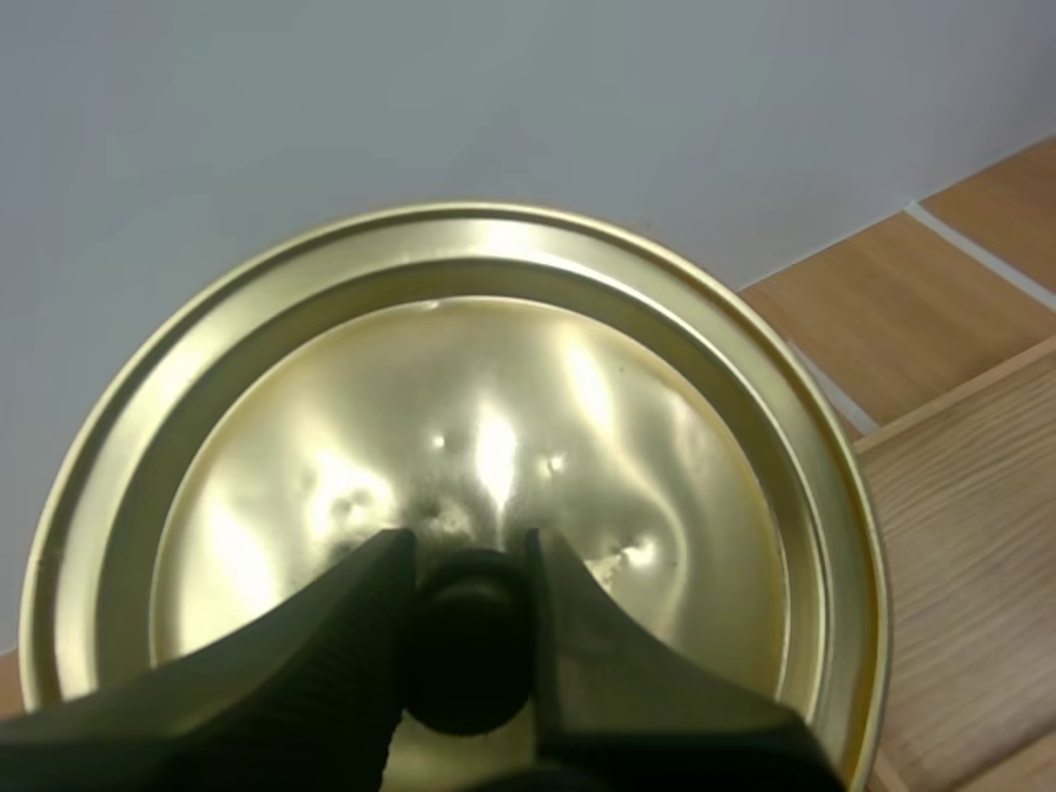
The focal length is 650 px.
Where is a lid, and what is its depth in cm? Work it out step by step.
Location: (474, 375)
Endpoints: (79, 436), (870, 514)
Size in the image = sqrt((870 - 79)**2 + (514 - 436)**2) = 795 px
Real size ~ 16.5 cm
Distance from the camera = focal length * real size / size in the image = 650 * 16.5 / 795 = 13.5 cm
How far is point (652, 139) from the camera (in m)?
0.34
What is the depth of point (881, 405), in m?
0.40
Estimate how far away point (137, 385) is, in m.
0.14
